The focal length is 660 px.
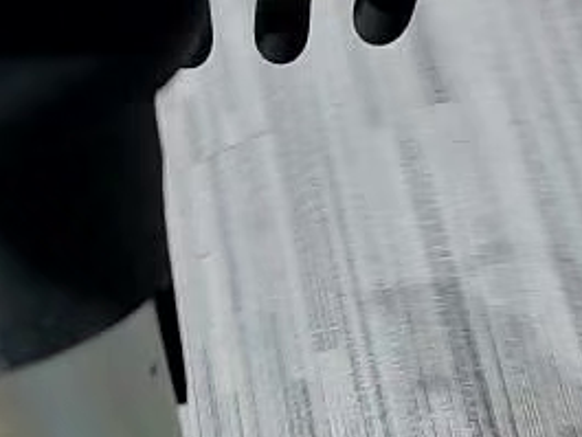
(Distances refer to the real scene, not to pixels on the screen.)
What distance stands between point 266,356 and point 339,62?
13.25 inches

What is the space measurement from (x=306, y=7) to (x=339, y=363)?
1.872ft

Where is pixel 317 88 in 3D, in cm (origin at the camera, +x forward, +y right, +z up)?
(74.2, 2.8, 14.7)

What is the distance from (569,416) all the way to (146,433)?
0.582 m

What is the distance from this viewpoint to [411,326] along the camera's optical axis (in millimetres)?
660

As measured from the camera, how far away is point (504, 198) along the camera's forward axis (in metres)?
0.628

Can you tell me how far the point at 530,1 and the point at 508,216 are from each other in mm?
207

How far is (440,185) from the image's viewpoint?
0.658 meters

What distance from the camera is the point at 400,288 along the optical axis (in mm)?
669

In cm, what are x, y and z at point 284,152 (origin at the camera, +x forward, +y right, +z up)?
(75.8, -0.9, 7.6)

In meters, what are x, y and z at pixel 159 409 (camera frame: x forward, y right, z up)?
(0.079, -0.016, -0.022)

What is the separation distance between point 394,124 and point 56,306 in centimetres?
64.9

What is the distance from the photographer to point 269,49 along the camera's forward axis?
0.177 meters

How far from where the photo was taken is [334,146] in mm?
724

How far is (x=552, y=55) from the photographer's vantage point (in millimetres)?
621

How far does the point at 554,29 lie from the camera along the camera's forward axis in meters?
0.622

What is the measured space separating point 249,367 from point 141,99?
719 millimetres

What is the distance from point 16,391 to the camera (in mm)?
64
